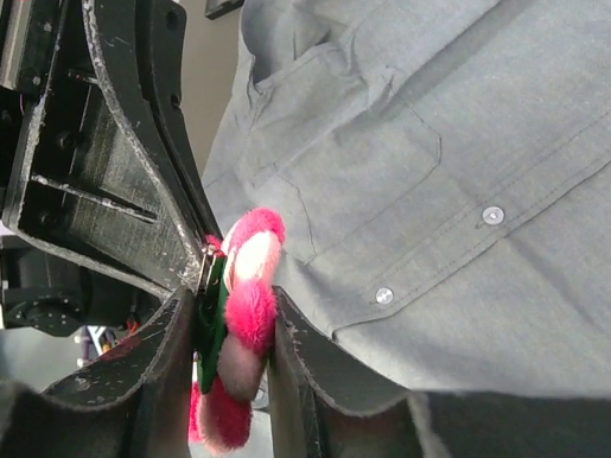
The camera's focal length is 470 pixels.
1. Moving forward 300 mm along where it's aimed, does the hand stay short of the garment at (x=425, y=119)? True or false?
False
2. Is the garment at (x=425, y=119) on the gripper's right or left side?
Right, I think.
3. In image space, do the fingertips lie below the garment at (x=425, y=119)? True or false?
True.
